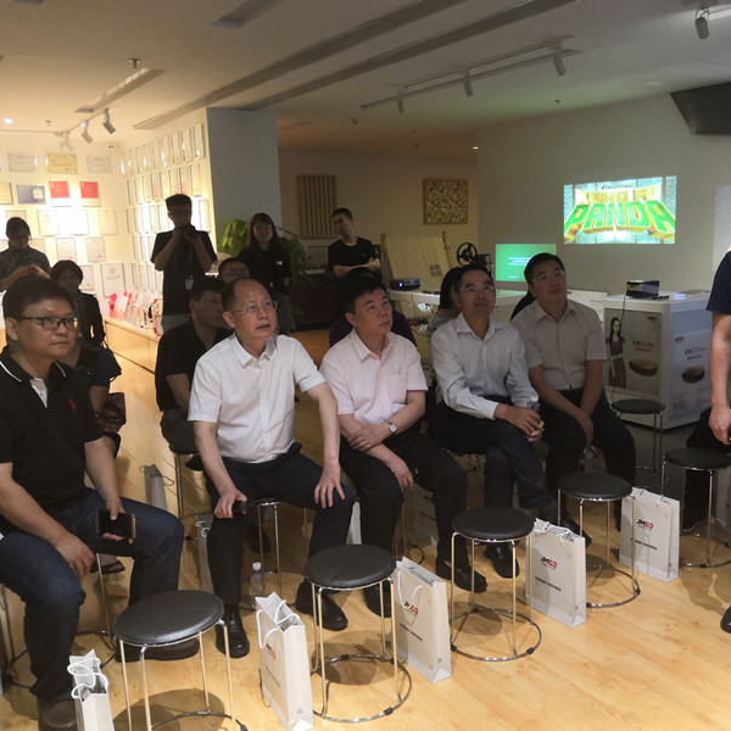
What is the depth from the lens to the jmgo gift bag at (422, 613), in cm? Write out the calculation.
Edge pixels: (418, 564), (425, 678)
Actual size across the view: about 40.1 cm
Size in pixels = sqrt((425 - 418)^2 + (678 - 564)^2) = 114 px
Focal length: about 760 px
Depth = focal length * actual size / size in pixels = 760 * 40.1 / 114 = 267.3 cm
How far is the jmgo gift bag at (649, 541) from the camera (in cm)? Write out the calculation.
Edge pixels: (651, 492), (648, 576)
Actual size across the view: about 35.7 cm
Size in pixels = sqrt((651 - 648)^2 + (576 - 492)^2) = 84 px
Depth = focal length * actual size / size in pixels = 760 * 35.7 / 84 = 323.0 cm
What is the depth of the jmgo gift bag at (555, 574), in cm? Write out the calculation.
Edge pixels: (555, 525), (555, 621)
Actual size across the view: about 37.0 cm
Size in pixels = 621 - 525 = 96 px
Depth = focal length * actual size / size in pixels = 760 * 37.0 / 96 = 292.9 cm
